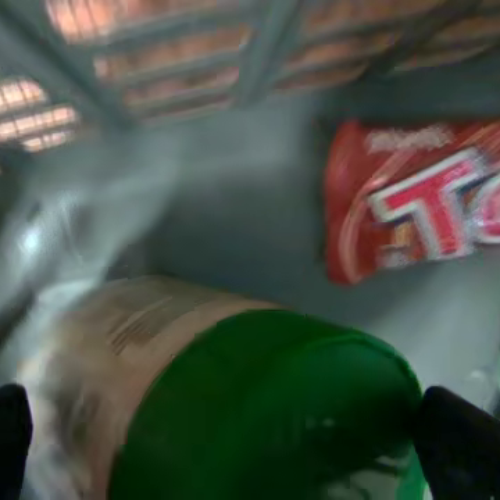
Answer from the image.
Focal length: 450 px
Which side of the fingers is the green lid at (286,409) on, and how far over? Right: 1.2 cm
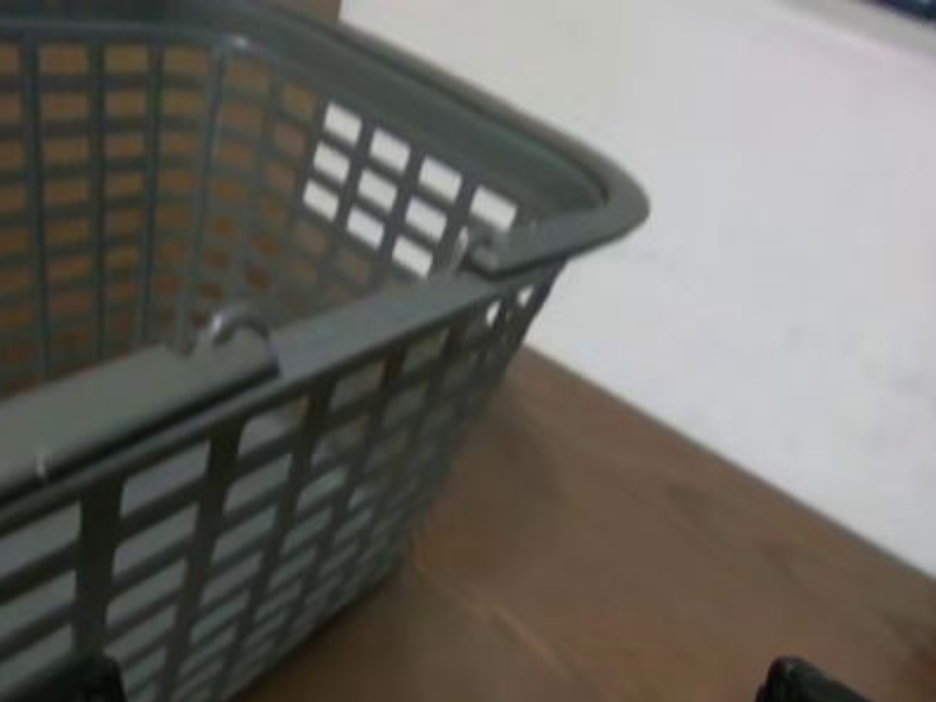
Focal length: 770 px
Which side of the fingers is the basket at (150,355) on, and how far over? Left: 5.3 cm
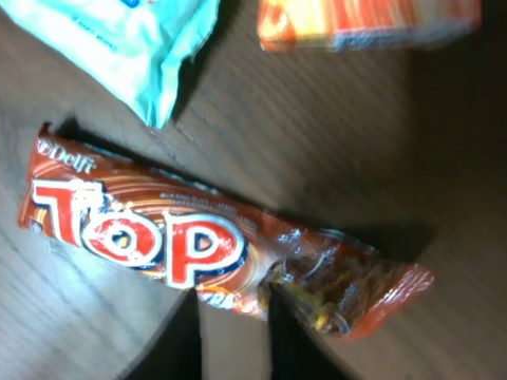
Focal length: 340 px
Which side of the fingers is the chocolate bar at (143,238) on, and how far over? Left: 3.3 cm
